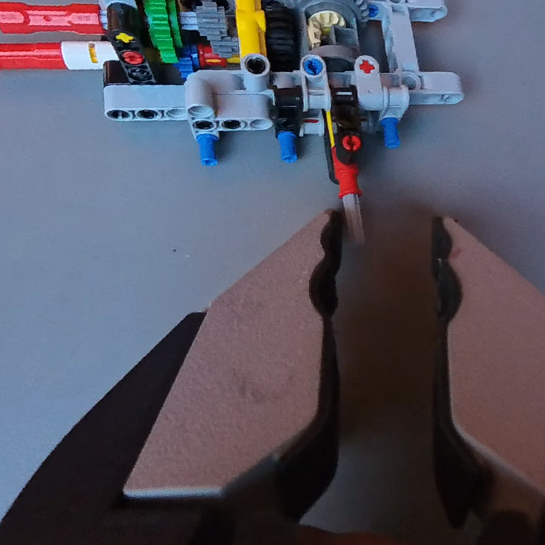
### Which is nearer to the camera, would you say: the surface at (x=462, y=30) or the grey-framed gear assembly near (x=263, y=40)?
The nearer one is the grey-framed gear assembly near (x=263, y=40).

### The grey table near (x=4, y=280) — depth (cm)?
15.2 centimetres, roughly.

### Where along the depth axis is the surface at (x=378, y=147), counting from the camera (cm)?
Maybe 16.0 centimetres.

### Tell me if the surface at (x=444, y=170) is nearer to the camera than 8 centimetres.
no

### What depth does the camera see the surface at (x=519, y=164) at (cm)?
Close to 15.8 centimetres.

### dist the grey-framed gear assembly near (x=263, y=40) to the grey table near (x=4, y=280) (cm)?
That's roughly 9.7 centimetres.

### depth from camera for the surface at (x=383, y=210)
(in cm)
It's 15.5 centimetres away.

